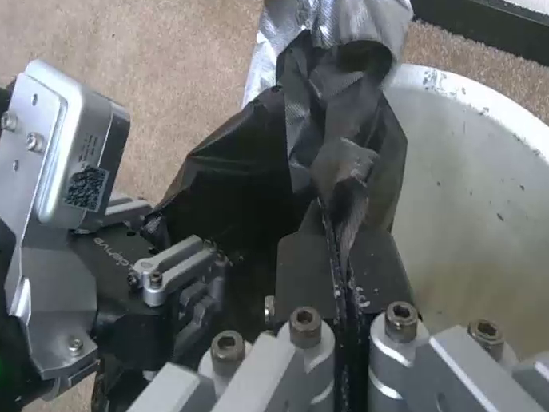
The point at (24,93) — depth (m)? Roughly 0.168 meters
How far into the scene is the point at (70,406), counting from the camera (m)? Roughly 0.540 meters
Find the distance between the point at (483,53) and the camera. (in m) Roughly 0.485 meters
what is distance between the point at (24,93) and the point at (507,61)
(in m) Roughly 0.511 meters
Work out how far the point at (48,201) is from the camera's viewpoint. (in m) Roughly 0.161 meters
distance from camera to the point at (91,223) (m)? Roughly 0.181 meters
